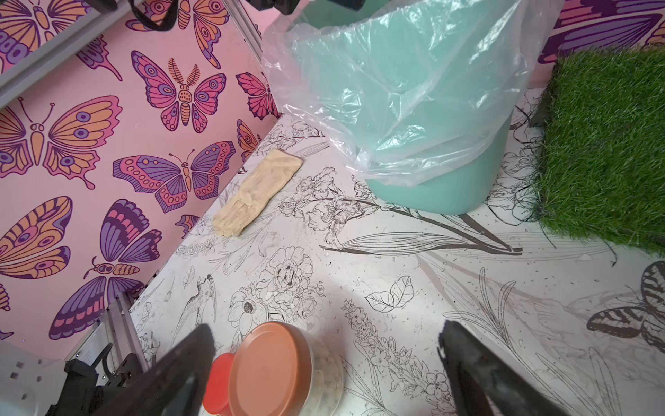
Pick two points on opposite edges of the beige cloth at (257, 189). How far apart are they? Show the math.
True span ≈ 24.7 cm
Opposite edges: (218, 235), (289, 154)
Apparent span = sqrt((289 - 218)^2 + (235 - 154)^2) = 108 px
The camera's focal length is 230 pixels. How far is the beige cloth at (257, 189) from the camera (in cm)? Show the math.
Depth = focal length * true span / apparent span = 230 * 24.7 / 108 = 52.6 cm
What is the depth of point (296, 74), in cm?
20.9
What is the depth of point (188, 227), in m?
0.696
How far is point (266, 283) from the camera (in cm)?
41.6
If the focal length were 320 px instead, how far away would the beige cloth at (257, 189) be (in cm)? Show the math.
Depth = focal length * true span / apparent span = 320 * 24.7 / 108 = 73.2 cm
